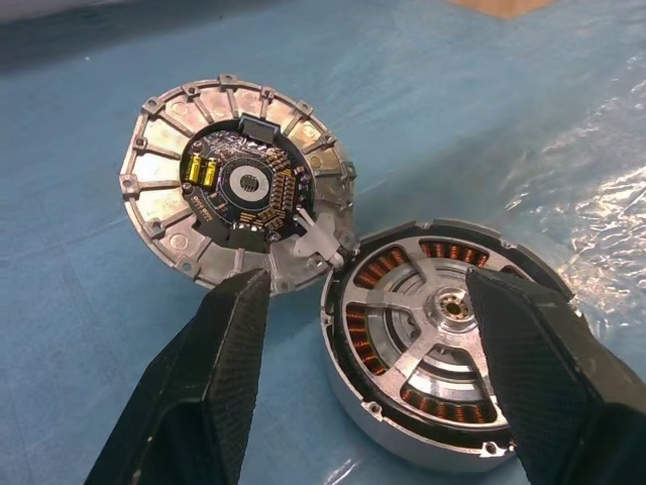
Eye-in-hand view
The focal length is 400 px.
**Question:** the depth at the spot at [220, 92]? A rough figure will do.
**Answer:** 15 cm.

**Question:** Please tell me the depth of the spot at [371, 273] as seen from the camera. A rough figure will do.
**Answer:** 16 cm.

**Question:** How much distance separates the camera from the spot at [418, 117]? A rough figure will do.
**Answer:** 30 cm.

**Question:** For the log: distance between the spot at [371, 273] and the spot at [418, 117]? A rough figure will do.
**Answer:** 19 cm.

